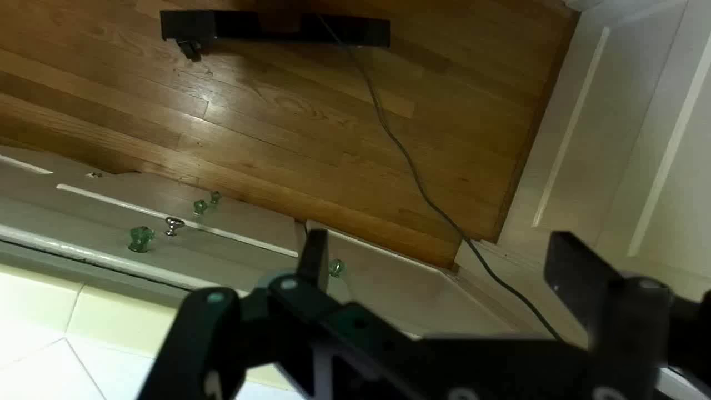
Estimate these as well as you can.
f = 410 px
Point x=352, y=108 is how far from the camera? Use cm. Leave out the unit.
96.7
please estimate depth for point x=357, y=190
Use cm. Leave out the unit.
100.5
If I'm looking through this camera, how far away is point x=477, y=197? Use cm. Leave out the unit.
105.2
For the log: distance between point x=477, y=197 and point x=195, y=80? Use cm. Leave out the unit.
73.0
What's the z-distance of point x=195, y=80 from the camera? Use cm. Leave out the unit.
90.1
Okay, how far behind point x=265, y=319 does point x=524, y=96 sit? Use cm. Leave out the unit.
91.5
